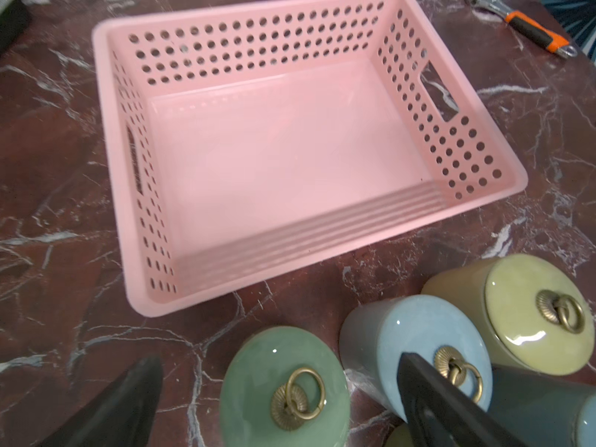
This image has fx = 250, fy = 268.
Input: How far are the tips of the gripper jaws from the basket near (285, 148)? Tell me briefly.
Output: About 9.8 inches.
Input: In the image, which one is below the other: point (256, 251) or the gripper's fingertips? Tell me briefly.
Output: In the image, the gripper's fingertips are below point (256, 251).
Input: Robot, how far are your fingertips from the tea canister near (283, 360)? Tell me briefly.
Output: Around 2.5 inches, I'd say.
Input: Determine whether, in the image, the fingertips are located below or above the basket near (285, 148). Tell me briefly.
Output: In the image, the fingertips are below the basket near (285, 148).
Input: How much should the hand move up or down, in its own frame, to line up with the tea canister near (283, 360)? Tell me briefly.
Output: You'd move 2.0 inches down.
